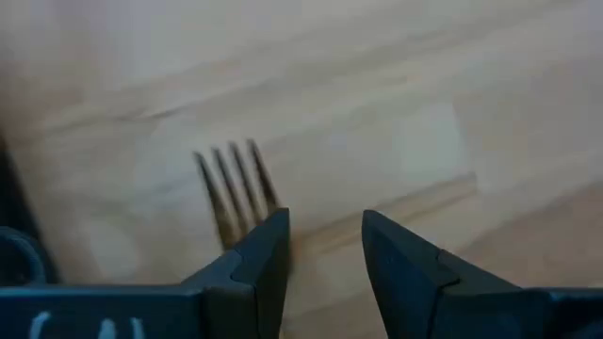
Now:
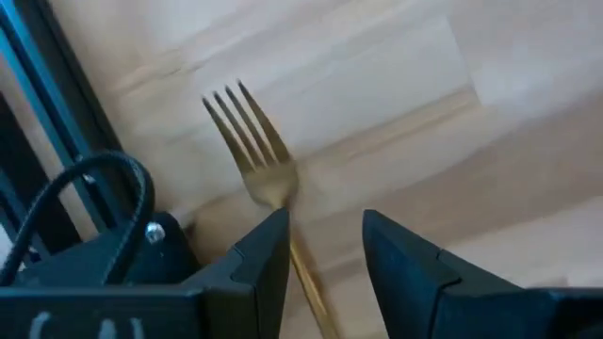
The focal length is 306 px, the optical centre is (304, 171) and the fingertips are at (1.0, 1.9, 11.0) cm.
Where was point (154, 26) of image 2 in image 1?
[111, 60]
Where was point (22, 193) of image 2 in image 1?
out of view
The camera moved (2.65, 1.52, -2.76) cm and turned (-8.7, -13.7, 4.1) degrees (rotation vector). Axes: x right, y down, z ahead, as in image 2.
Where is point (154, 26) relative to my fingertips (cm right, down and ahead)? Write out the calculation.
Same point in image 1: (111, 60)
Lens distortion: small
Corrected for the turn = (111, 60) rotated by (8.7, 13.7, -4.1) degrees = (185, 32)
Shift in x = 185 - 154 = 31 px
Pixels from centre = 185 - 304 = -119 px
Depth = (focal length * move right - pixels from centre * move ahead) / shift = (306 * 2.65 - (-119) * (-2.76)) / 31 = (810.9 - 328.44) / 31 = 482.46 / 31 = 15.6 cm
Right of the camera = (x - centre x) * depth / focal length = (154 - 304) * 15.6 / 306 = -7.6 cm
Down from the camera = (y - centre y) * depth / focal length = (26 - 171) * 15.6 / 306 = -7.4 cm
From the fingertips = (right, down, depth) - fingertips = (-7.6, -7.4, 15.6) - (1.0, 1.9, 11.0) = (-8.6, -9.3, 4.6) cm
Between the fingers? no
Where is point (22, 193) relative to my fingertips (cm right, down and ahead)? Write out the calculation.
Same point in image 1: out of view, so can't triangulate
Depth by eye ≈ 16.5 cm
Right of the camera ≈ -15.4 cm
Down from the camera ≈ 1.2 cm
From the fingertips = (right, down, depth) - fingertips = (-15.4, 1.2, 16.5) - (1.0, 1.9, 11.0) = (-16.4, -0.7, 5.5) cm
Between the fingers? no
